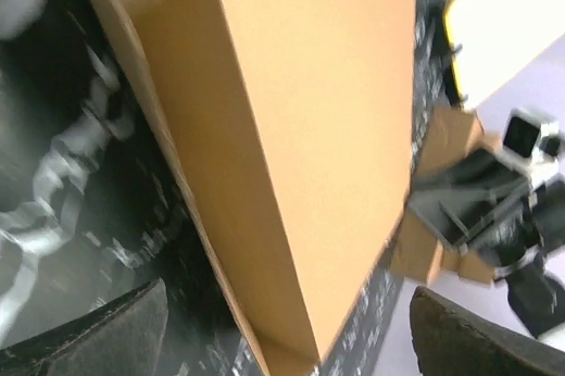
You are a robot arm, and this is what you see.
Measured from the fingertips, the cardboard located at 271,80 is 7.7 cm away.
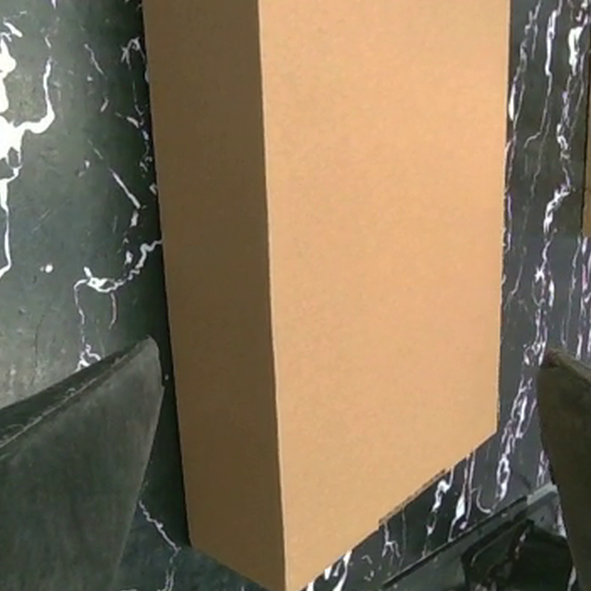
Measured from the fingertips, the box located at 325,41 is 13.3 cm away.
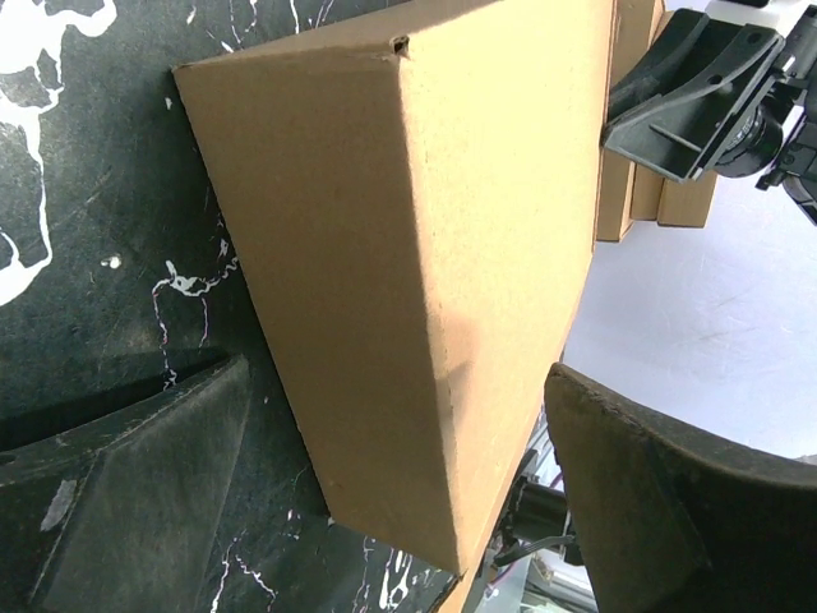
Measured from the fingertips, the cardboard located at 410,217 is 5.9 cm away.
